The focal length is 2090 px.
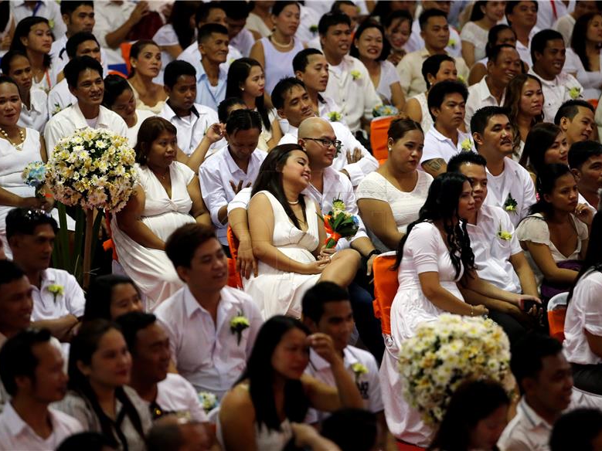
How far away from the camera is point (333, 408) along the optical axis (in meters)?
7.75

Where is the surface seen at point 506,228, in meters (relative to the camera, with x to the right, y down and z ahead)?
(1.10, 0.02, 11.20)

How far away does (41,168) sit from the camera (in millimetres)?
10586

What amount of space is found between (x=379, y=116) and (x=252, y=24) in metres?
3.27

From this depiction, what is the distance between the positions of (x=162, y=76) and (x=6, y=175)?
485 centimetres

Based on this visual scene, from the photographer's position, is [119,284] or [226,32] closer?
[119,284]

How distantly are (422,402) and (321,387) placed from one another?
15.1 inches

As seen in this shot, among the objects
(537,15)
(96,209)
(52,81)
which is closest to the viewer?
(96,209)

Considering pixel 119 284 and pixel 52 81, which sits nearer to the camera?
pixel 119 284

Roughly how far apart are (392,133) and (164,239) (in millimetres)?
1530

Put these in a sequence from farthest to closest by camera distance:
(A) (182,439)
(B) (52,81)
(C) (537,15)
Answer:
(C) (537,15) → (B) (52,81) → (A) (182,439)

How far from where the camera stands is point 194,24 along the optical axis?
16.9 metres

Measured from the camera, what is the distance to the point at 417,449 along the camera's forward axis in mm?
9859

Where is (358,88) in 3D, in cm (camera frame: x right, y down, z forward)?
(43, -104, 1591)

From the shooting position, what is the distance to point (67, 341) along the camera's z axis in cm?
887

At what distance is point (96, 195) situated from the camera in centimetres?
1042

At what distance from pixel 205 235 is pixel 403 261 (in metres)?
1.86

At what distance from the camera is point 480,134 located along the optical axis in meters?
13.0

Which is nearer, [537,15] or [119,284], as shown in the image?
[119,284]

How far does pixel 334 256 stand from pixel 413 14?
968cm

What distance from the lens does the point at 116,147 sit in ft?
34.9

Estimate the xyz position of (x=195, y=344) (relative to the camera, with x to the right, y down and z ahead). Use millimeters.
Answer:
(-424, 482, 8461)

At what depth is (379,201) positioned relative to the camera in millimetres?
11609
